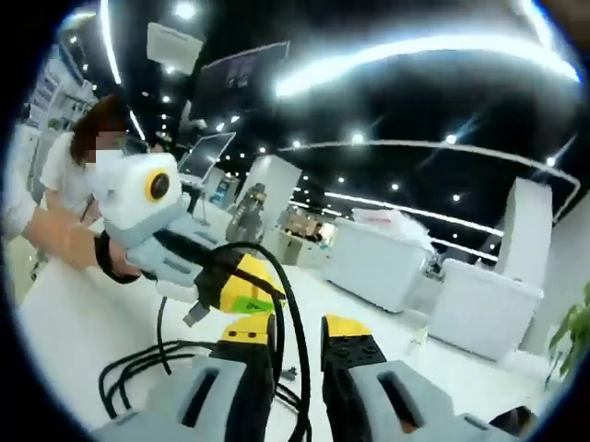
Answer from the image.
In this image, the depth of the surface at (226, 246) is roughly 16.5 centimeters.
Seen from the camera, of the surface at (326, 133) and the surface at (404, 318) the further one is the surface at (326, 133).
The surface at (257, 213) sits 52.1 centimeters from the camera.
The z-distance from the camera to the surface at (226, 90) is 70.4 centimeters.
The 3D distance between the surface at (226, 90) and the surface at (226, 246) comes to 87.9 centimeters.
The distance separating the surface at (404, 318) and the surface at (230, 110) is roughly 110.6 centimeters.
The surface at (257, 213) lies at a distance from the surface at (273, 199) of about 489.2 centimeters.
